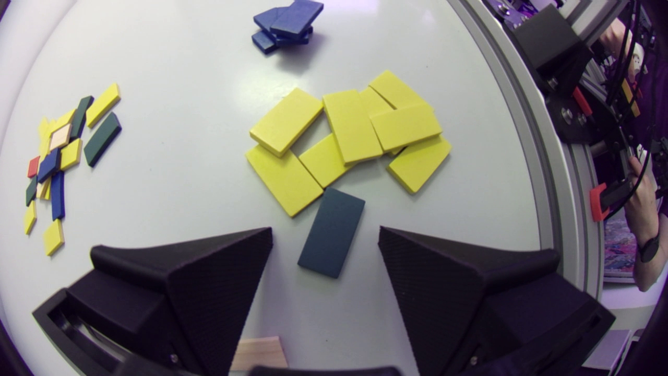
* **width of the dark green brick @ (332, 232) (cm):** 2.1
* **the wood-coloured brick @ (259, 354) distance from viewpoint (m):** 0.092
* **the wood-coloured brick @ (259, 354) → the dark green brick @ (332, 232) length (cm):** 7.7
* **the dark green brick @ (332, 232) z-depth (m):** 0.114
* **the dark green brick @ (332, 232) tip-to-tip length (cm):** 4.2
